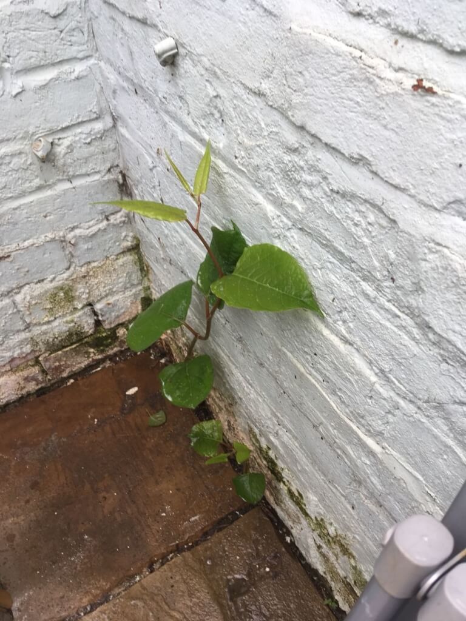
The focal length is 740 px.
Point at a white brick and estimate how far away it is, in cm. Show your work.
Location: (78, 288)
Opposite edges: (20, 310), (138, 267)
Span in the image = sqrt((138 - 20)**2 + (310 - 267)**2) = 126 px
Real span ~ 20.9 cm
Distance from the camera = focal length * real span / span in the image = 740 * 20.9 / 126 = 122.7 cm
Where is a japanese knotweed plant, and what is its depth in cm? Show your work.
Location: (218, 290)
Opposite edges: (209, 140), (236, 491)
Span in the image = sqrt((236 - 209)**2 + (491 - 140)**2) = 352 px
Real span ~ 42.1 cm
Distance from the camera = focal length * real span / span in the image = 740 * 42.1 / 352 = 88.5 cm
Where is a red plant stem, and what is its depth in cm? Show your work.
Location: (207, 328)
Opposite edges: (184, 359), (219, 298)
Span in the image = sqrt((219 - 184)**2 + (359 - 298)**2) = 70 px
Real span ~ 10.0 cm
Distance from the camera = focal length * real span / span in the image = 740 * 10.0 / 70 = 105.7 cm
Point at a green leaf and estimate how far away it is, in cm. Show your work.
Location: (266, 282)
Opposite edges: (213, 283), (311, 288)
Span in the image = sqrt((311 - 213)**2 + (288 - 283)**2) = 98 px
Real span ~ 10.5 cm
Distance from the camera = focal length * real span / span in the image = 740 * 10.5 / 98 = 79.3 cm
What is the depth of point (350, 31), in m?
0.628
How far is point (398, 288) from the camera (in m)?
0.683
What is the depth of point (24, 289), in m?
1.171
